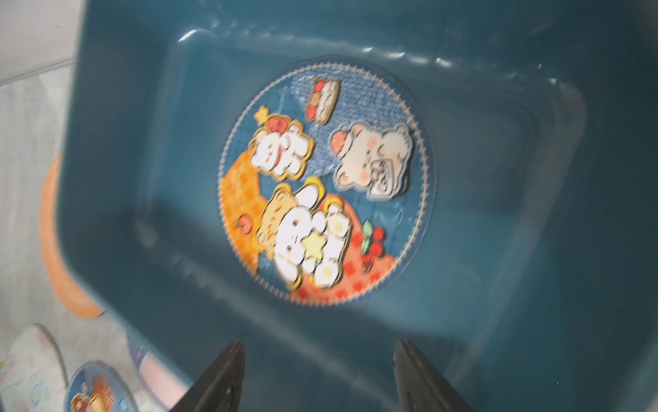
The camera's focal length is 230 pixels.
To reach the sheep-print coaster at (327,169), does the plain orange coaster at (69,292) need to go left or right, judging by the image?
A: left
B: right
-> B
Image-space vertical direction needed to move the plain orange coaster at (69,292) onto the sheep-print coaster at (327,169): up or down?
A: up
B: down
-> A
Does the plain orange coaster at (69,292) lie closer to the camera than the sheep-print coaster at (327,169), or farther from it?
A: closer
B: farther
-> B
